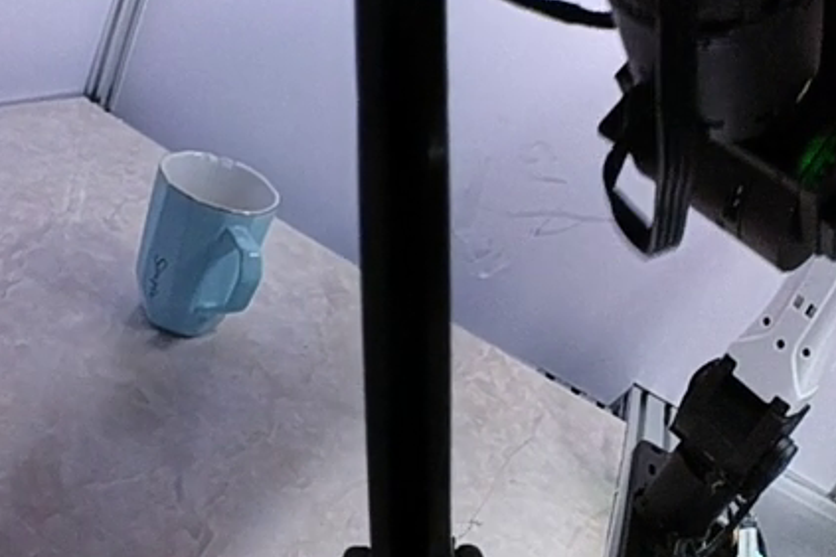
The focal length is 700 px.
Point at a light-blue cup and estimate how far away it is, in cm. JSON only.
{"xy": [208, 265], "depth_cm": 43.1}
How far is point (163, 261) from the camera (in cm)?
43.9
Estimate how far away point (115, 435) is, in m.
0.363
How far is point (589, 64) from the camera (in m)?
0.638
